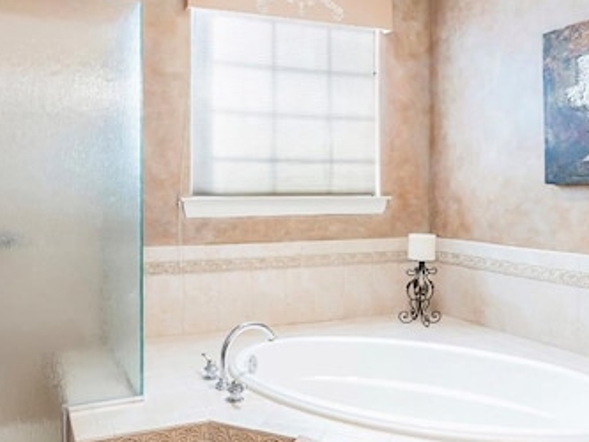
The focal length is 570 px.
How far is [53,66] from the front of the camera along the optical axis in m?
1.85

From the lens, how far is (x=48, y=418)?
194 centimetres

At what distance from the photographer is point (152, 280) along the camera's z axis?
280 cm

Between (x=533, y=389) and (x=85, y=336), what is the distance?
72.6 inches

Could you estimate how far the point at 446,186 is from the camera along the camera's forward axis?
11.1ft

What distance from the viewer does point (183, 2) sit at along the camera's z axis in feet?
9.11

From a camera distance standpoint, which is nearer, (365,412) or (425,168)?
(365,412)

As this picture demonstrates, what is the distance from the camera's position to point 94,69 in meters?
1.92

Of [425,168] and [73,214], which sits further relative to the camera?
[425,168]

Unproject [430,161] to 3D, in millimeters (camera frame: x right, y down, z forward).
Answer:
(811, -363, 3496)

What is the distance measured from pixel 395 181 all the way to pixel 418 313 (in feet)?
2.56

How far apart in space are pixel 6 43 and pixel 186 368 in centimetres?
145

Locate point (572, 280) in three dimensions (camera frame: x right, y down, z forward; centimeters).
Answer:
(125, 26, 272)

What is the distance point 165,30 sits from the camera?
9.04 feet

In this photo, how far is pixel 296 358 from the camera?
2809 mm

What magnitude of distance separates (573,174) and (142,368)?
2020 millimetres

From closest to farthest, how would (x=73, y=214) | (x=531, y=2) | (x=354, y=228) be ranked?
1. (x=73, y=214)
2. (x=531, y=2)
3. (x=354, y=228)

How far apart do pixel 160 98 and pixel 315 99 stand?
0.87m

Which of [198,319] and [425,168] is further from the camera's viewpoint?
[425,168]

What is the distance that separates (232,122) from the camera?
9.56 feet

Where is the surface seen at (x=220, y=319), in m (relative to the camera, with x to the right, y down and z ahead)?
(-0.40, 0.51, 2.97)

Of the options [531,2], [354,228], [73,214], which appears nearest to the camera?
[73,214]

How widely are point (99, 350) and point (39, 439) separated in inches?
13.7
